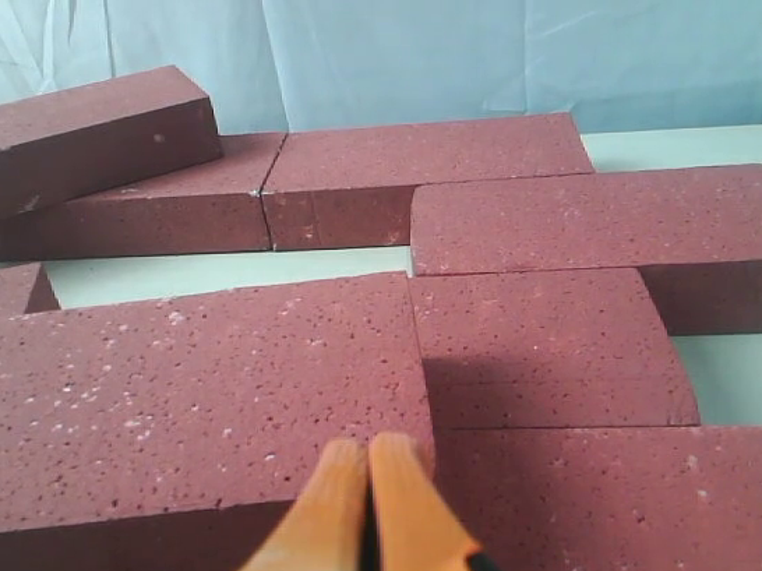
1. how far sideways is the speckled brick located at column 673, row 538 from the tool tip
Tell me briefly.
Just about 10.6 centimeters right.
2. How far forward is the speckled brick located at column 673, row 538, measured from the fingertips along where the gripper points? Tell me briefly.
Around 9.7 centimeters to go.
